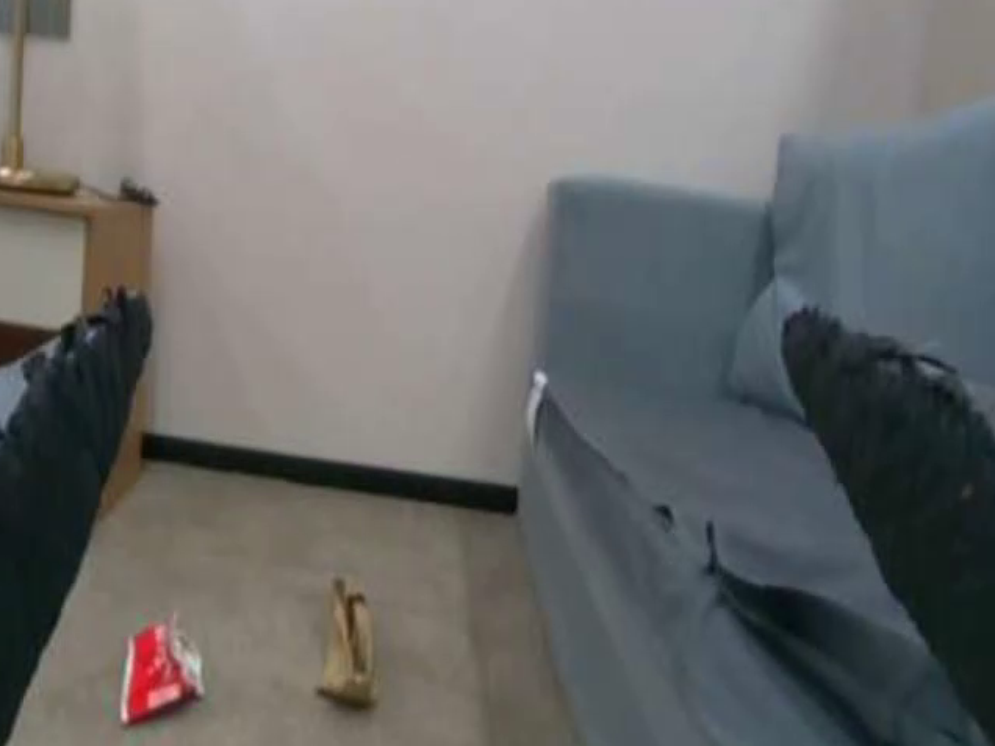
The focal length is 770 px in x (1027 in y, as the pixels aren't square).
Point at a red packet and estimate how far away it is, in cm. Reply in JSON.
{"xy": [160, 674], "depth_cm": 98.8}
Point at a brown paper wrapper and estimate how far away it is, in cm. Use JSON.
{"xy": [346, 646], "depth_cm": 108.2}
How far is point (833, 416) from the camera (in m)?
0.107
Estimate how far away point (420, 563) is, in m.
1.460
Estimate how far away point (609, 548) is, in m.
0.861
